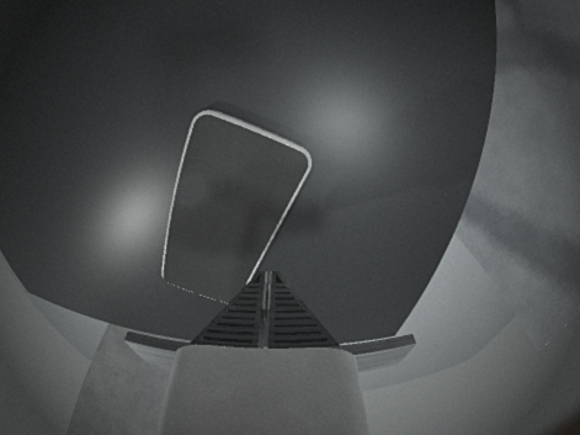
What distance is the phone at [228, 203] from the camera at (inches)? No need to be exact. Digits only.

6

For this image, determine the depth of the spot at [240, 60]. In inches, please. No need to be exact. Digits only.

4

Tell me if the spot at [347, 75] is beyond 3.5 inches from the camera.

Yes

How far from the spot at [81, 300] is the phone at [228, 203] (inches)? No need to be exact. Digits only.

12

Give me the range from the camera to the spot at [367, 298]. In inches, please. No need to be exact. Digits only.

9

Depth estimate for the spot at [120, 256], please. In inches, please. No need to be exact. Digits only.

7

